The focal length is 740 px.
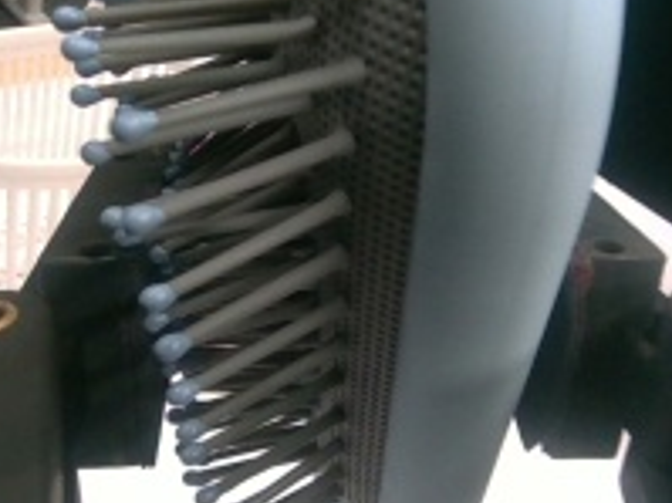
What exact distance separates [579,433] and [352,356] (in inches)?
1.18

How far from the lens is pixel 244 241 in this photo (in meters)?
0.08

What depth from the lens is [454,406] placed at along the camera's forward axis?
81mm

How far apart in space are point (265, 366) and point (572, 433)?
0.125ft

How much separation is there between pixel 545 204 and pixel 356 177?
0.02m

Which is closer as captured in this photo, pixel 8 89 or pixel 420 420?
pixel 420 420

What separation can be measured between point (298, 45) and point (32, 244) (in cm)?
22.0

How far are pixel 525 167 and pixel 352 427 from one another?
41 millimetres

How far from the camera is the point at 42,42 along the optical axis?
31.0 centimetres

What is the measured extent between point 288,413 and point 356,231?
27 mm

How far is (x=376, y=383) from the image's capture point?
8.3 cm

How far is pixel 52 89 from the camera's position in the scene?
33.5cm

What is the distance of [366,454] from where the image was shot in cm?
9.0

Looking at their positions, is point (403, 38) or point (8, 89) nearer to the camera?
point (403, 38)

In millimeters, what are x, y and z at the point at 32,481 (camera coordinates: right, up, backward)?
(-24, -18, -55)

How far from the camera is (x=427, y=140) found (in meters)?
0.07

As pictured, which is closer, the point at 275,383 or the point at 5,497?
the point at 5,497

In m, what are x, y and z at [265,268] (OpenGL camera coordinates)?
(-0.008, -0.002, -0.084)

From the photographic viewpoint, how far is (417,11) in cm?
6.2

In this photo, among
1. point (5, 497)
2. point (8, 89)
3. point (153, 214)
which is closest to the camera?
point (5, 497)

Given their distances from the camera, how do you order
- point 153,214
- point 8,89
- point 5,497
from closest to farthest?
1. point 5,497
2. point 153,214
3. point 8,89

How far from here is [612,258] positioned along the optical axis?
0.08 m

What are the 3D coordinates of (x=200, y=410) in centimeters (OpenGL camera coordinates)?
(-1.6, -1.9, -8.7)
